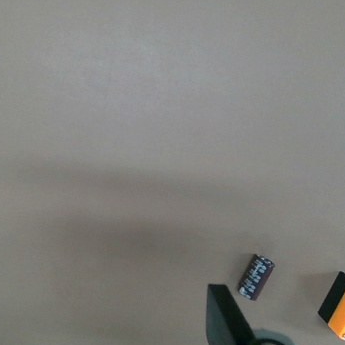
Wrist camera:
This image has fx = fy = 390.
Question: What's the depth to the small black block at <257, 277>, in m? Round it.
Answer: It's roughly 0.56 metres from the lens.

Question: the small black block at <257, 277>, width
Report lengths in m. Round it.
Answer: 0.03 metres, roughly.

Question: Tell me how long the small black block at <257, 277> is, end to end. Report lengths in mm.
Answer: 66 millimetres or so.

